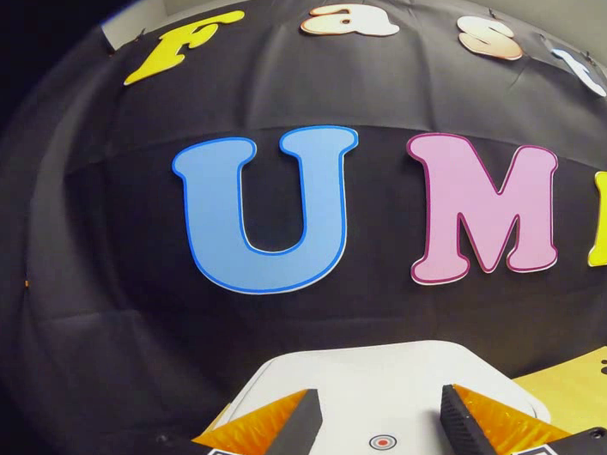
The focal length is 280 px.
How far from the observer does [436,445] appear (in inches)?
3.33

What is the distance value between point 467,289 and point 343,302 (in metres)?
0.243

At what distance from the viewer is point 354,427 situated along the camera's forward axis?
119mm

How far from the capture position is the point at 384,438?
0.334 feet

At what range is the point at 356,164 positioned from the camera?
0.455m

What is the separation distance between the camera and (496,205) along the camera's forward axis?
423mm

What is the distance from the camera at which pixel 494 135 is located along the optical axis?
16.81 inches

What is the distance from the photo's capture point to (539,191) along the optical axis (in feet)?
1.345

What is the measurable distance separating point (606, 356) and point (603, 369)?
10.0 centimetres

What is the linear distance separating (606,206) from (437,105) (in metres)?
0.549

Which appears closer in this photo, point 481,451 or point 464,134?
point 481,451

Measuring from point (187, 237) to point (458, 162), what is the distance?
51.9cm

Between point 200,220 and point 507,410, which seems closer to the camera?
point 507,410

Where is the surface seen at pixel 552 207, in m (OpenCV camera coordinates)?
(0.516, -0.077, 0.408)

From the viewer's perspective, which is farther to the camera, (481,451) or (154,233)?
(154,233)

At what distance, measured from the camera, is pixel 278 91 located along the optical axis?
47.8 centimetres

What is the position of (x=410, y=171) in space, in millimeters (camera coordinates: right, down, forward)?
(179, -116, 443)

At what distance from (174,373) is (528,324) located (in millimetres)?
853

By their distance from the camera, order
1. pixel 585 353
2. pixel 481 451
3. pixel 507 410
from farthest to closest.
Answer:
pixel 585 353 > pixel 507 410 > pixel 481 451

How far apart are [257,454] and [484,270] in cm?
52.0

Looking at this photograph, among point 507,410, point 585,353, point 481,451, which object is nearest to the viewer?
point 481,451

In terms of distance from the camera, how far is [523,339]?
1.406 ft

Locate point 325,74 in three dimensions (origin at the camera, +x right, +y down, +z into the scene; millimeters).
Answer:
(17, -348, 471)
